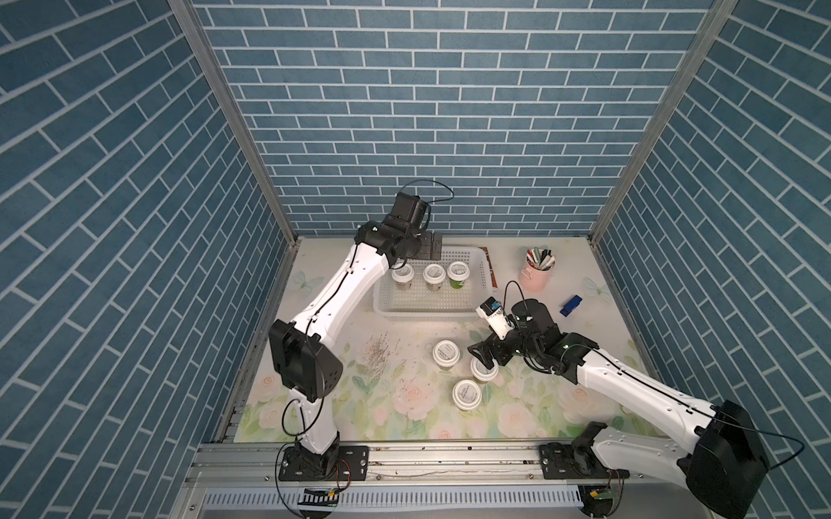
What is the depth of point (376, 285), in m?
0.97
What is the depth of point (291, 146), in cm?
97.6
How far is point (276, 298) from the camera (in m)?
1.08
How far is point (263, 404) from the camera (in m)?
0.84
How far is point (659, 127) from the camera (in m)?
0.92
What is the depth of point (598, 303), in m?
1.05
